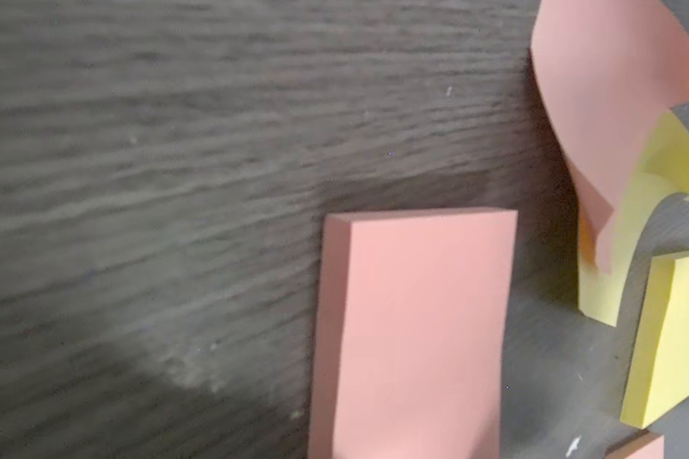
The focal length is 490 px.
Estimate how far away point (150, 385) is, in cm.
6.9
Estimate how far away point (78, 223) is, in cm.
5.8
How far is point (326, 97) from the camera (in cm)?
7.9
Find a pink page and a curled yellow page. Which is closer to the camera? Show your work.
Pink page: pixel (416, 270), depth ~ 8.8 cm
Curled yellow page: pixel (668, 170), depth ~ 17.8 cm
Compare the depths: 8.8 < 17.8
Closer: pink page
